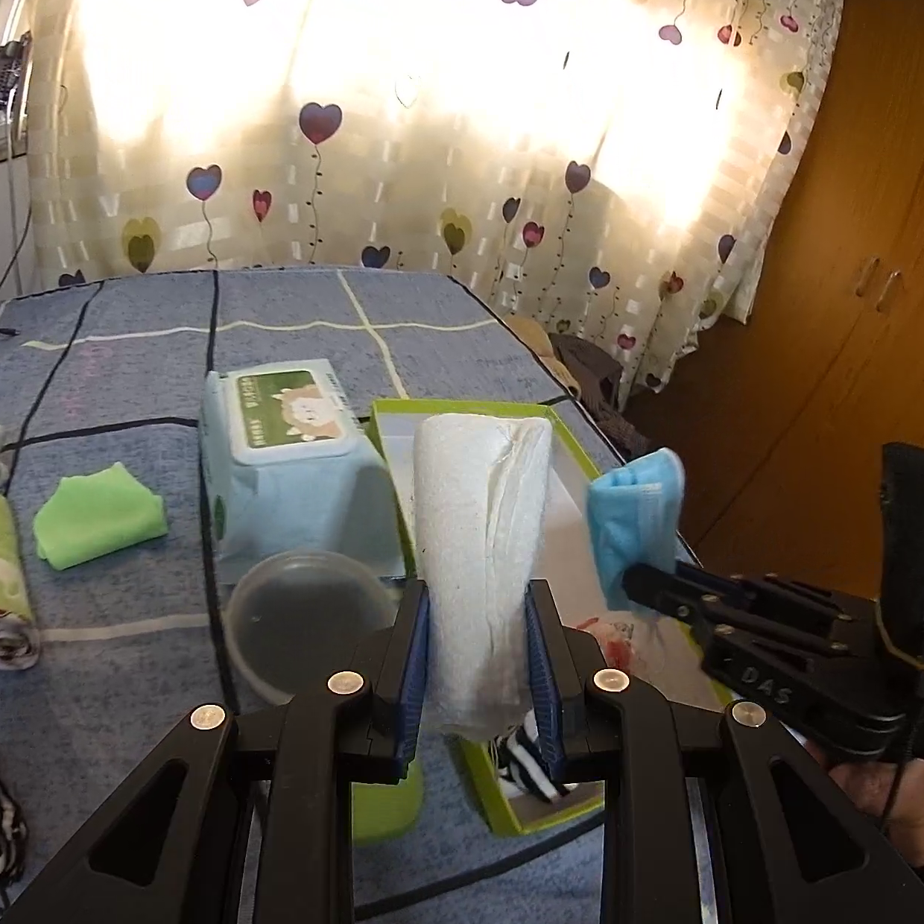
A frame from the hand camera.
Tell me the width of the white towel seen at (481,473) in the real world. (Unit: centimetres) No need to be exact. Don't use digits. Three centimetres.
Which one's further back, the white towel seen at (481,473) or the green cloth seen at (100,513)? The green cloth.
